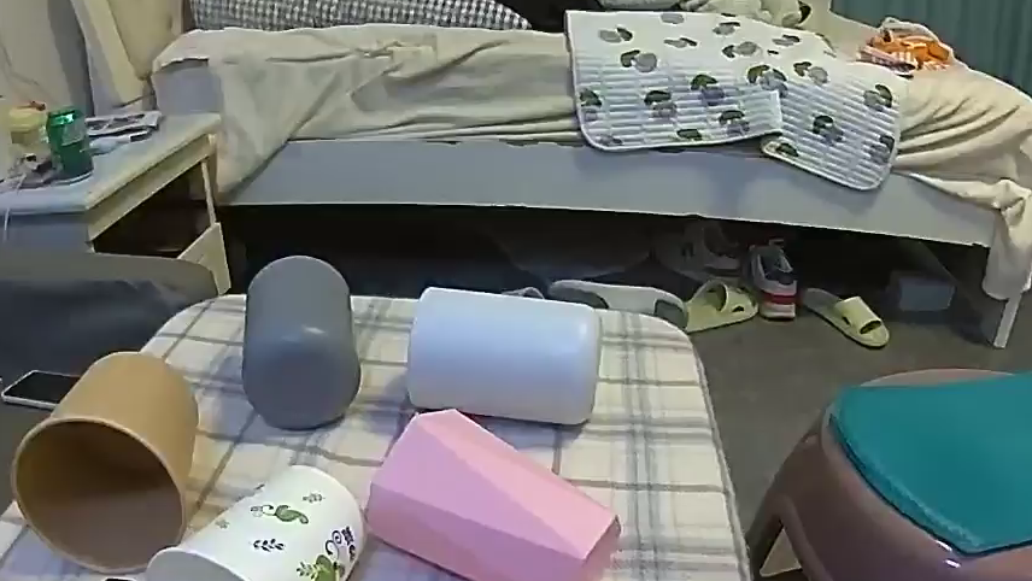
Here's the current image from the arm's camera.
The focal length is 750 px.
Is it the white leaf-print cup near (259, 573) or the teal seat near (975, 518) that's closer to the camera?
white leaf-print cup
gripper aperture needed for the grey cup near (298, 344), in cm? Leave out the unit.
6.5
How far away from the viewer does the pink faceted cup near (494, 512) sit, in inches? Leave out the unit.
11.8
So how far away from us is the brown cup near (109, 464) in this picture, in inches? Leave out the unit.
15.2
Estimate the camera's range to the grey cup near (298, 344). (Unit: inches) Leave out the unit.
15.9
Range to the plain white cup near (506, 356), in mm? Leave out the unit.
405
